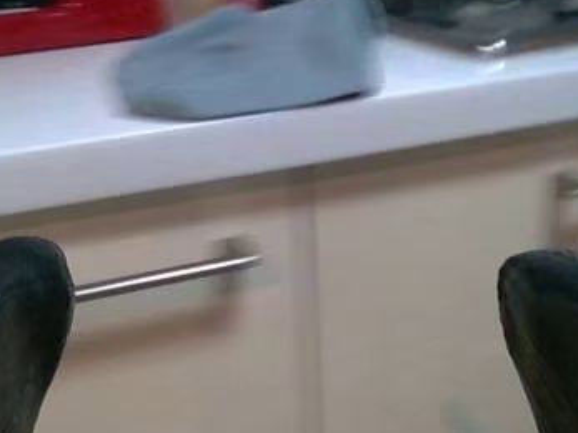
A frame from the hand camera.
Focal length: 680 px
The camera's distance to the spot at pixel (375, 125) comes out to 403 mm.
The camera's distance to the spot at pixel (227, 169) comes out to 379 mm.
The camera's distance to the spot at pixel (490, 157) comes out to 459 mm.
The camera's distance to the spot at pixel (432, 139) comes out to 422 mm.
